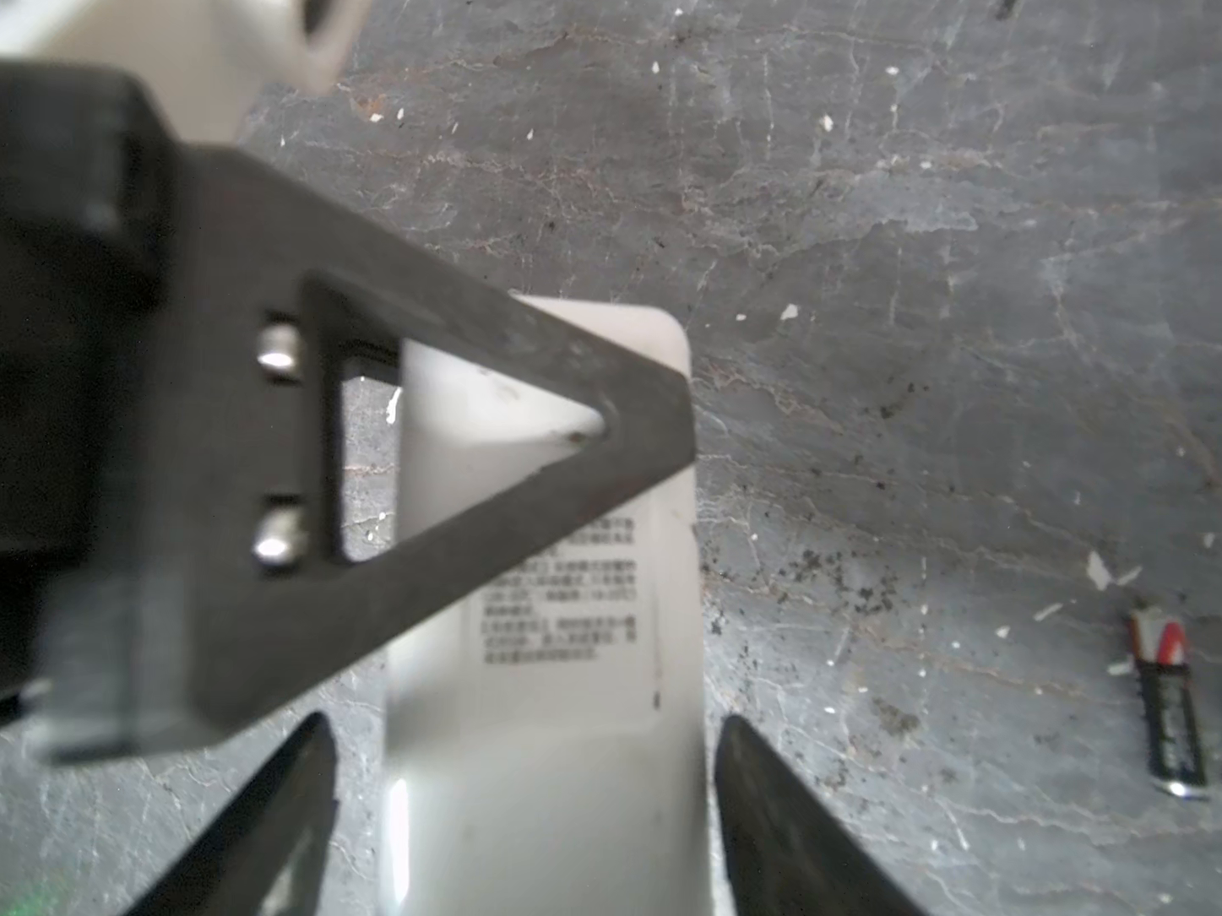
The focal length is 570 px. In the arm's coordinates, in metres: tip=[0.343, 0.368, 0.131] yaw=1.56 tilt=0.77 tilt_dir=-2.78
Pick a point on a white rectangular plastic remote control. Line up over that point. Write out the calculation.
White rectangular plastic remote control: at (541, 783)
Where the gripper would land: (521, 739)
Offset right in the image ≈ 0.006 m
Offset up in the image ≈ -0.004 m
Image right, in the arm's axes = (cos(yaw), sin(yaw)) = (cos(1.56), sin(1.56)) = (0.011, 1.000)
Image up, in the arm's axes = (-sin(yaw), cos(yaw)) = (-1.000, 0.011)
Move = offset right × image right + offset up × image up = 0.006 × (0.011, 1.000) + (-0.004) × (-1.000, 0.011) = (0.004, 0.006) m
Goal = tip + move = (0.343, 0.368) + (0.004, 0.006) = (0.347, 0.374) m
Distance to move = √(0.004² + 0.006²) = 0.007 m
Lined up to begin with (within 0.02 m)? 0.007 < 0.02, so yes
